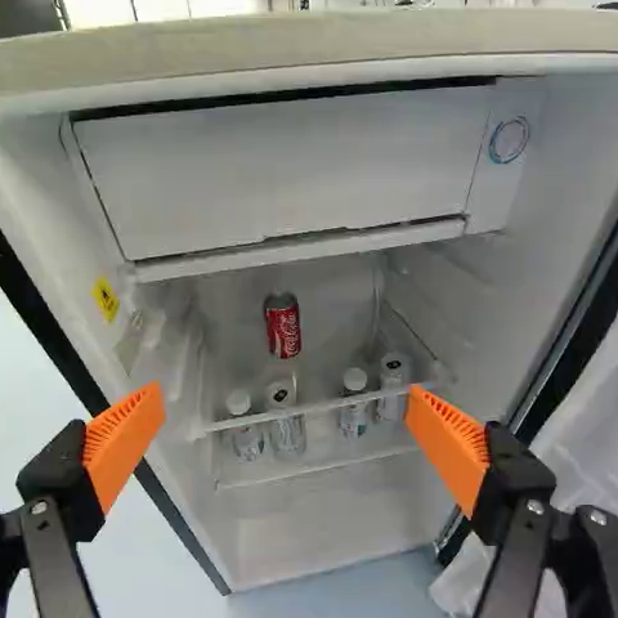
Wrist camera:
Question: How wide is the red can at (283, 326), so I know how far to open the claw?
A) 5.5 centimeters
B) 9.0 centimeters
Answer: A

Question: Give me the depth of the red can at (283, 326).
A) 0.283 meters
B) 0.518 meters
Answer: B

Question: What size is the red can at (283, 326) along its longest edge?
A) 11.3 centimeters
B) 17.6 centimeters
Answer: A

